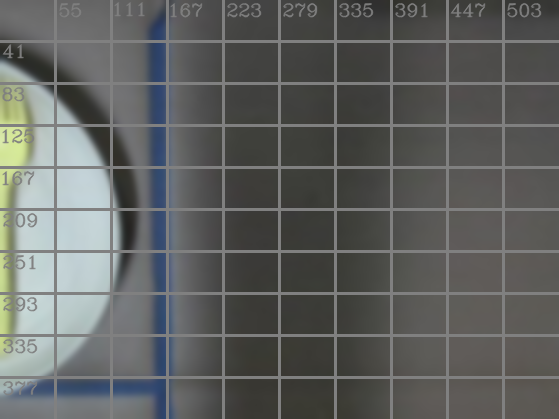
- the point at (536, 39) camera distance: 46.4 centimeters
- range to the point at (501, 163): 48.0 centimeters
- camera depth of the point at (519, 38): 46.3 centimeters
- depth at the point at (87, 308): 46.9 centimeters
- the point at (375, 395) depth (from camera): 51.0 centimeters
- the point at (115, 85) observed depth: 45.6 centimeters
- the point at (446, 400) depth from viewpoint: 51.4 centimeters
